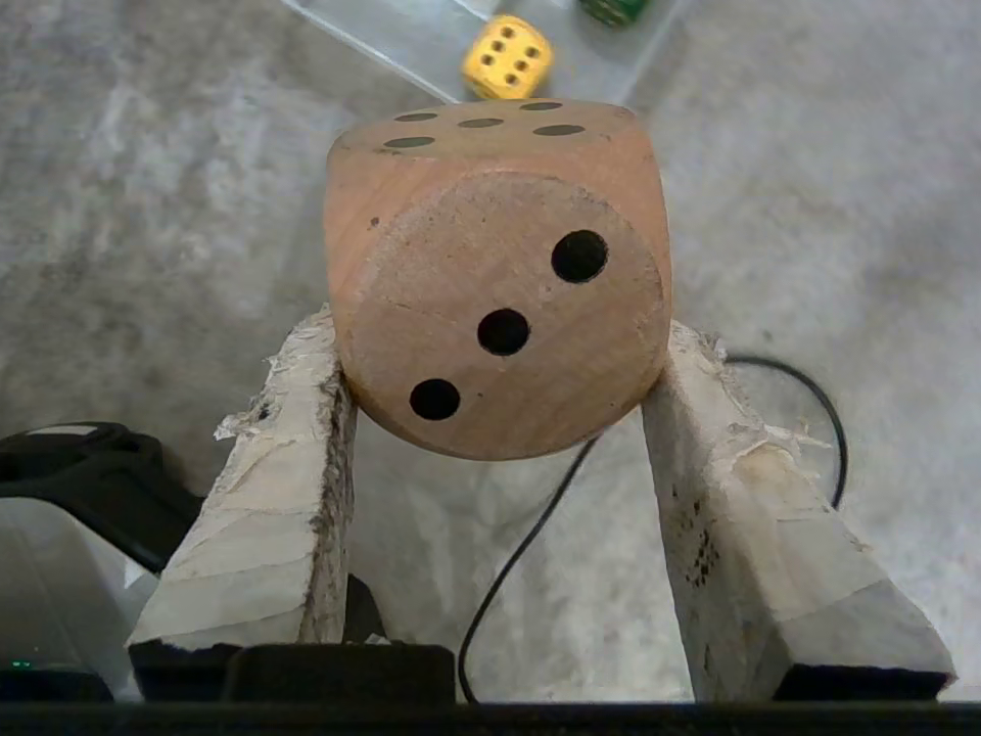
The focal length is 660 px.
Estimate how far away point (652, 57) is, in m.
0.50
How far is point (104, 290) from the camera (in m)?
0.56
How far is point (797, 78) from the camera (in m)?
0.50
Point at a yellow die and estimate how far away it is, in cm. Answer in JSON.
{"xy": [510, 54], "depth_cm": 45.7}
